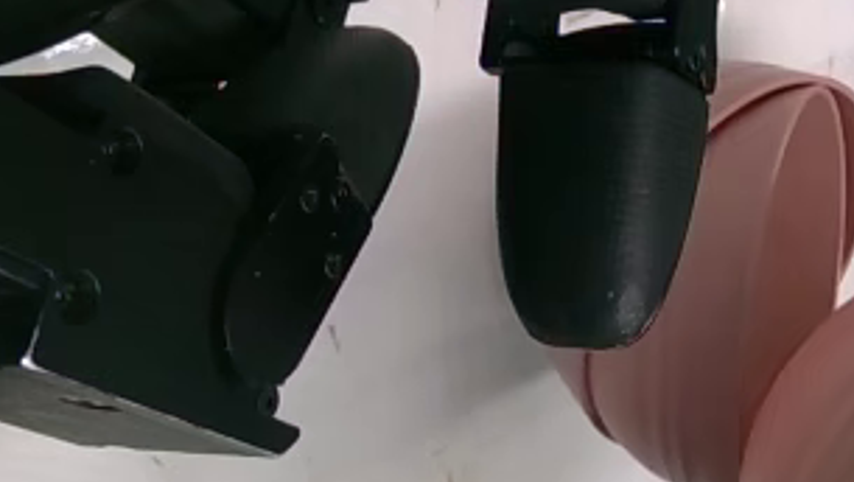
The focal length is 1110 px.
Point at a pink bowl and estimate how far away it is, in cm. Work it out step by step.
Pixel: (768, 147)
Edges: (634, 456), (820, 79)
Span in the image = √((820 - 634)² + (456 - 79)²) = 420 px
Real span ≈ 11.7 cm
Distance = focal length × real span / span in the image = 1110 × 11.7 / 420 = 30.9 cm
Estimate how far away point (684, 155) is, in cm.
14.3
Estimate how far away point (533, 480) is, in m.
0.409
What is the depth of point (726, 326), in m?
0.278
